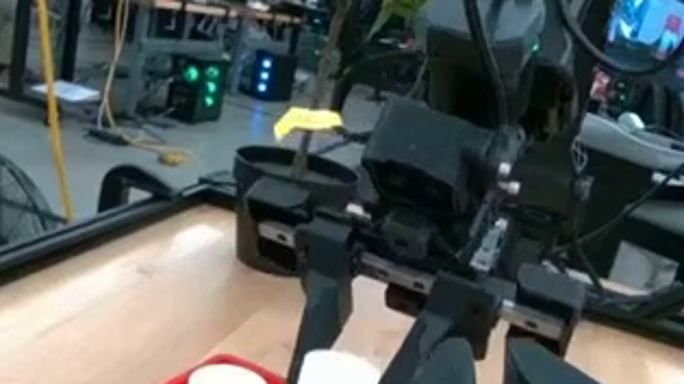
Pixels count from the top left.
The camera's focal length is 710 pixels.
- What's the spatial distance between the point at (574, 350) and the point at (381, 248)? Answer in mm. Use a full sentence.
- As the crow flies, the point at (574, 350) to the point at (381, 248) is 367 mm.
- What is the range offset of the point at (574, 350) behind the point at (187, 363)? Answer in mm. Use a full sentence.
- From the viewpoint, the point at (574, 350) is farther than the point at (187, 363) by approximately 159 mm.
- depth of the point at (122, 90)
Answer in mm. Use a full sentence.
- Looking through the camera, the point at (122, 90) is about 4284 mm away.
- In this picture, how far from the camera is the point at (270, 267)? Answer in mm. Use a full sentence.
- From the viewpoint of this photo, the point at (270, 267) is 664 mm away.
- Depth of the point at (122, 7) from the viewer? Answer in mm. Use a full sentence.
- The image puts the point at (122, 7) at a depth of 3968 mm.
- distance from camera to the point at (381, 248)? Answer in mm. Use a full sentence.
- Measured from the camera, the point at (381, 248) is 358 mm away.
